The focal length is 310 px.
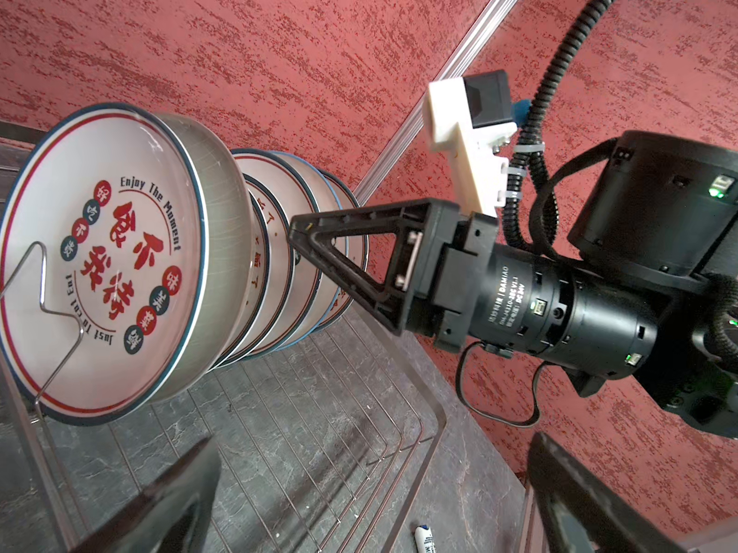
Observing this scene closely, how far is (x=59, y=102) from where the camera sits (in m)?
0.385

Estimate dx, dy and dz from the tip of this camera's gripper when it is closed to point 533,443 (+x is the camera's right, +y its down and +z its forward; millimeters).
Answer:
(48, -4, -3)

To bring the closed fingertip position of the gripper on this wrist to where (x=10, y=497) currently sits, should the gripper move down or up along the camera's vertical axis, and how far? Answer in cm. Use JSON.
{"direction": "down", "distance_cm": 7.9}

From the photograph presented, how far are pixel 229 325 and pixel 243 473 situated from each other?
0.562 feet

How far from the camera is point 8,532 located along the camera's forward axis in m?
0.190

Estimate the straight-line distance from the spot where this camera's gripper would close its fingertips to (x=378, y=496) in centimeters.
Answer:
33.9

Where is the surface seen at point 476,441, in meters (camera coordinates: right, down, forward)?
(0.205, 0.294, 0.591)

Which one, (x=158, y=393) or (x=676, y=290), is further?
(x=158, y=393)

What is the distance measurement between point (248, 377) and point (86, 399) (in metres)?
0.166

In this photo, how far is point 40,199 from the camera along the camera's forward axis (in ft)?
0.788

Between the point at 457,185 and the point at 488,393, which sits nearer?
the point at 457,185

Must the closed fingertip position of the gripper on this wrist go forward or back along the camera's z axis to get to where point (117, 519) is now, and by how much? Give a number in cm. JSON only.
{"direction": "back", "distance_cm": 2.8}

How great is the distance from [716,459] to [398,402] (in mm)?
541

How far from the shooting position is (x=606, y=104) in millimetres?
589

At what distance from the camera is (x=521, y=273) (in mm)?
163

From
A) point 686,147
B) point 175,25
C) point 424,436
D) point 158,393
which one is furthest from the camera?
point 424,436

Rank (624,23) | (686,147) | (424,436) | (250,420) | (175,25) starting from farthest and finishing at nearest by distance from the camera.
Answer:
(624,23) → (424,436) → (175,25) → (250,420) → (686,147)

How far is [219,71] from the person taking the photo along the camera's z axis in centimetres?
45.7

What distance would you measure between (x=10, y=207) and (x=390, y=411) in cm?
46.3

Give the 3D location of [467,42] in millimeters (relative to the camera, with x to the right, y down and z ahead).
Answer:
(224, -496, 700)

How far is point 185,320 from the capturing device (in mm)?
180

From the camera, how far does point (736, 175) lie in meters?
0.124

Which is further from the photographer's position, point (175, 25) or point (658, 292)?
point (175, 25)

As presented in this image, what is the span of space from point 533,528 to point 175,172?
2.254ft

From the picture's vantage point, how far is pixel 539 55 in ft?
2.132

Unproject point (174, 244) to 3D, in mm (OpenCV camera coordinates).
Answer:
(-130, -20, 210)

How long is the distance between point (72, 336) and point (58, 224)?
83 millimetres
